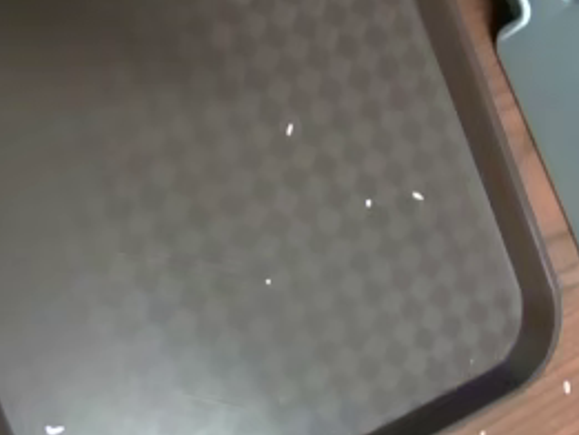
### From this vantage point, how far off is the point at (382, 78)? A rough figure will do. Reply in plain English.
Measured from the camera, the point at (382, 78) is 39 centimeters away.

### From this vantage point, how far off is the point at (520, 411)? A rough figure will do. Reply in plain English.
Measured from the camera, the point at (520, 411) is 41 centimeters away.

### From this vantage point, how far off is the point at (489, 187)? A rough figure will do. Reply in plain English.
Measured from the camera, the point at (489, 187) is 40 centimeters away.

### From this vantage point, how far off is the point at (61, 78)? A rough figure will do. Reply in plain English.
Measured from the camera, the point at (61, 78) is 33 centimeters away.

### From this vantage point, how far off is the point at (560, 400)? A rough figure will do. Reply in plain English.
Measured from the camera, the point at (560, 400) is 42 centimeters away.

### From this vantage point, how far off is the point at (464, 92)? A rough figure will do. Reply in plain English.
Measured from the camera, the point at (464, 92) is 40 centimeters away.

